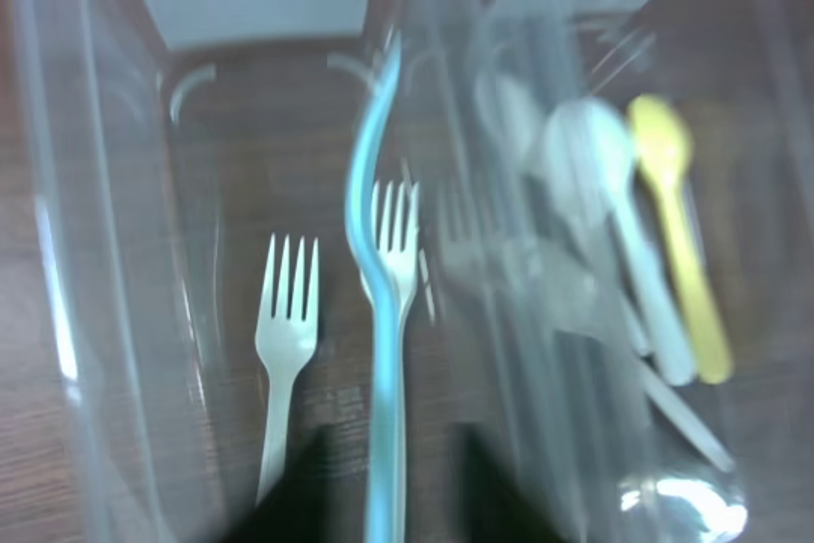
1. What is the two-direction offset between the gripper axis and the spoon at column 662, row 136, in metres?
You'd move 0.142 m to the right and 0.023 m up.
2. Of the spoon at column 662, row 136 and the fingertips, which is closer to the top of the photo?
The spoon at column 662, row 136 is closer to the top edge than the fingertips.
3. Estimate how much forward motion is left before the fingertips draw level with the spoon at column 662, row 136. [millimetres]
The spoon at column 662, row 136: 198 mm.
